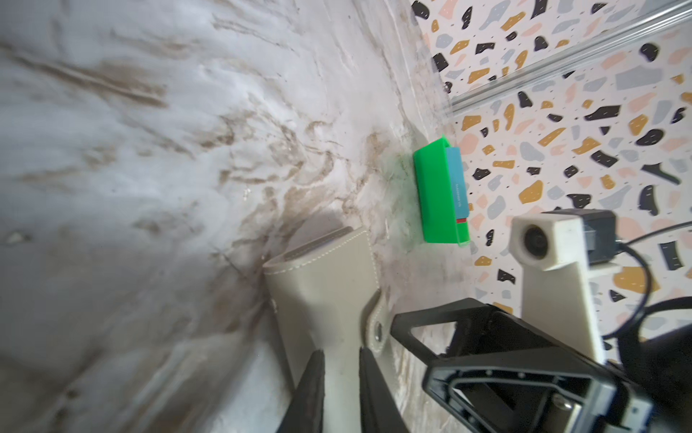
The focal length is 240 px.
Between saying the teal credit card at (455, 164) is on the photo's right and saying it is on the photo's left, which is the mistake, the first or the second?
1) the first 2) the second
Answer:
2
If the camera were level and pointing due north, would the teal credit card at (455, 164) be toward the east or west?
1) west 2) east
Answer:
2
